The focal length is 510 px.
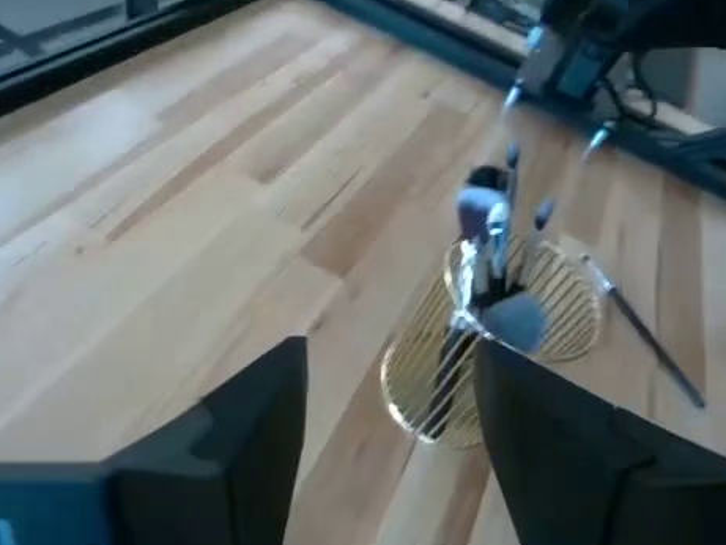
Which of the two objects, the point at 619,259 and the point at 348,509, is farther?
the point at 619,259

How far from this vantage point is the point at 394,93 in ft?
1.748

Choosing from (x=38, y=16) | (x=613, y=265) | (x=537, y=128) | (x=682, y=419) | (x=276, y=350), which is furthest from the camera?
(x=38, y=16)

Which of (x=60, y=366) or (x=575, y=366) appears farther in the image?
(x=575, y=366)

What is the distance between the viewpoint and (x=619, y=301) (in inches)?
16.06

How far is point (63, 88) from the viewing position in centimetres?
40.0

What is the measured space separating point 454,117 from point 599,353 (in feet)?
0.937

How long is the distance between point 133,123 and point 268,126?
10.8 cm

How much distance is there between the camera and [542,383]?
8.4 cm

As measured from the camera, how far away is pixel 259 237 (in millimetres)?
354

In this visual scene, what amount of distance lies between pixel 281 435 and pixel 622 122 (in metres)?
0.619

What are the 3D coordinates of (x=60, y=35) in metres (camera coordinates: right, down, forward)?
(-1.118, -0.876, 1.856)

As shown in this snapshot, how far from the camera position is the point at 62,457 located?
23.4 cm

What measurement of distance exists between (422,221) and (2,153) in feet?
0.999

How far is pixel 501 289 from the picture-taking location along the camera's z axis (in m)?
0.230

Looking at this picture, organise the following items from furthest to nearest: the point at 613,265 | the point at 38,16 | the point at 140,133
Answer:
the point at 38,16 > the point at 613,265 > the point at 140,133

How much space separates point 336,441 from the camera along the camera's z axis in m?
0.274

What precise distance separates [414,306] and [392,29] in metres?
0.416

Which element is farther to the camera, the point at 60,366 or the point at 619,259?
the point at 619,259

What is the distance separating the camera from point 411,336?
1.092ft

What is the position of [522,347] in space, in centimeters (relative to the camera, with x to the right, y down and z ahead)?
(6.7, 3.1, 21.4)

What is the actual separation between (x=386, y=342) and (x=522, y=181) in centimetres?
24.7

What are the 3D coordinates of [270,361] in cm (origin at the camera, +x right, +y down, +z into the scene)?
(-1.6, 1.6, 9.0)
